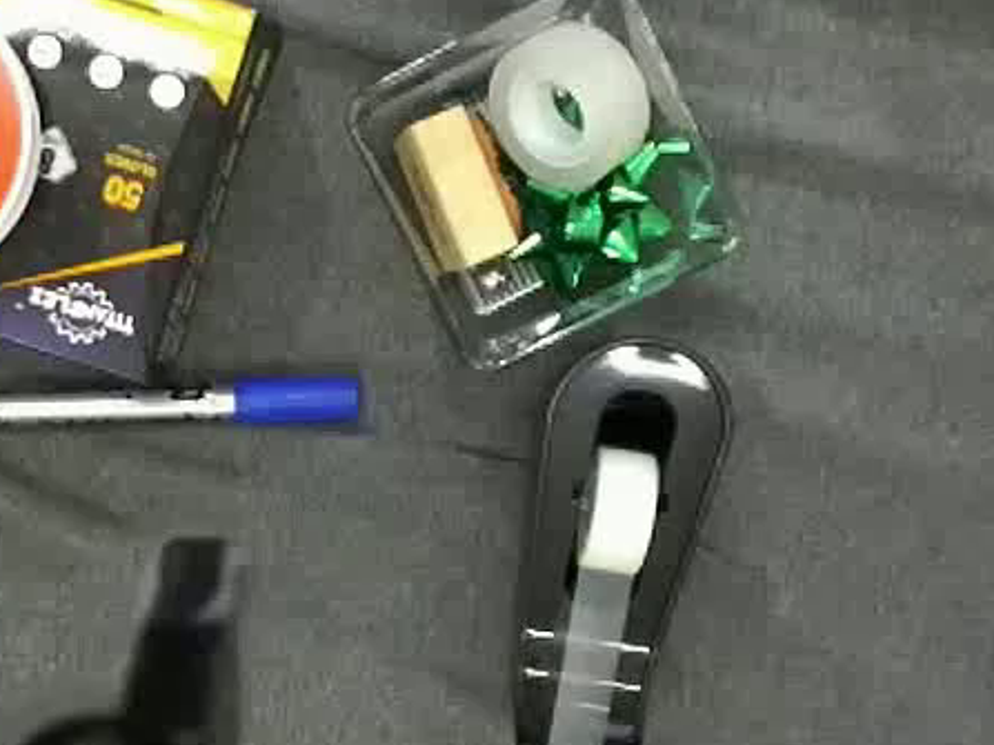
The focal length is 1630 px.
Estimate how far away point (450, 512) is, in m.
0.618
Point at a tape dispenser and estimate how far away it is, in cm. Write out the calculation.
Location: (634, 430)
Edges: (526, 551), (677, 588)
Span in pixels = √((677 − 526)² + (588 − 551)²) = 155 px
True span ≈ 5.5 cm
Distance = focal length × true span / span in pixels = 1630 × 5.5 / 155 = 57.8 cm
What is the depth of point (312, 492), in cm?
61.7
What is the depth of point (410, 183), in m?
0.591
